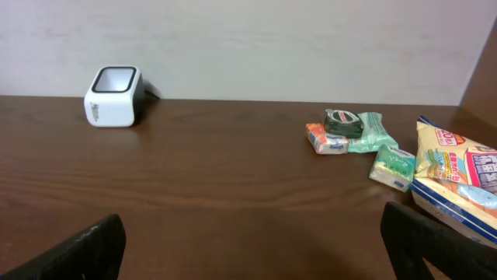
For alignment with the green packet near [375, 137], the direction of travel is right.
In the pointing direction, the distance still to close between the jaws and the green packet near [375, 137] is 322 mm.
